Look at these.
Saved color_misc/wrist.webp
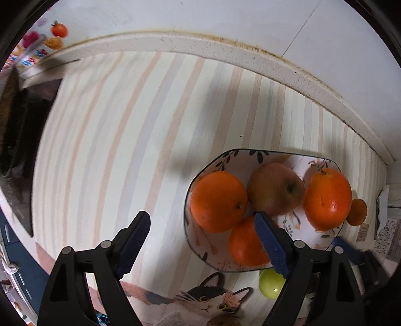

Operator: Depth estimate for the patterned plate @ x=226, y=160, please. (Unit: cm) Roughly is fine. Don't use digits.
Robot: Eighteen centimetres.
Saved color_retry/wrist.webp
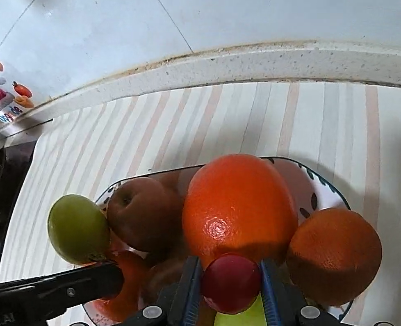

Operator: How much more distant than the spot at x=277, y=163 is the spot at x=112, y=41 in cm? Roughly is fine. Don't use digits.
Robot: Eleven centimetres.
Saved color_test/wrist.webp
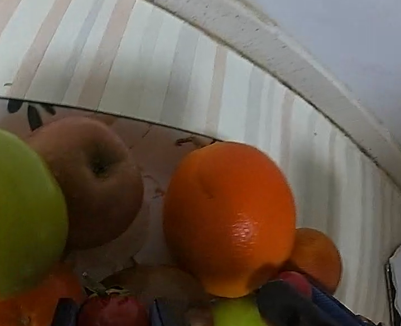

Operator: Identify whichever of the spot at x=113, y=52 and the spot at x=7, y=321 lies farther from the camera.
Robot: The spot at x=113, y=52.
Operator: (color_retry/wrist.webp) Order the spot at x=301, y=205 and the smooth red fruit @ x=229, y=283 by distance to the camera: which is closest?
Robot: The smooth red fruit @ x=229, y=283.
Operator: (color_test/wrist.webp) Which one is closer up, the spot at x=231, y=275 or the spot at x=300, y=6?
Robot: The spot at x=231, y=275.
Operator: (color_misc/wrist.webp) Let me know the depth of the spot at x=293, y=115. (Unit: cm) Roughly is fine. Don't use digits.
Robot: Twenty-one centimetres.
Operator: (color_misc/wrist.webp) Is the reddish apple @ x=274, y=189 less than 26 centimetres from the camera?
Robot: Yes.
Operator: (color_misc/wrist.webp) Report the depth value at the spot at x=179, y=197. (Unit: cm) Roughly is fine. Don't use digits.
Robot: Twenty centimetres.
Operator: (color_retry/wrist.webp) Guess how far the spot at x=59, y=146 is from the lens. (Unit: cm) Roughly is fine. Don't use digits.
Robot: Forty-five centimetres.
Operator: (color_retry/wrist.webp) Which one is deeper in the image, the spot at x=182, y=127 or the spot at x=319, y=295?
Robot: The spot at x=182, y=127.
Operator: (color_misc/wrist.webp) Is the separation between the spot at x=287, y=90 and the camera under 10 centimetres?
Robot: No.
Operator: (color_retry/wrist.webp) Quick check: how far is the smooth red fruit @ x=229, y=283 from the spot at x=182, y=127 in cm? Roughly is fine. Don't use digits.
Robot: Twenty-three centimetres.
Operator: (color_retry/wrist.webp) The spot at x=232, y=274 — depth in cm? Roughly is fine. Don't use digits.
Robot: Ten centimetres.
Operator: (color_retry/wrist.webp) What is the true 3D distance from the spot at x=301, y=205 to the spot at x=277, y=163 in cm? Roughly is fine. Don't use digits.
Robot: Four centimetres.
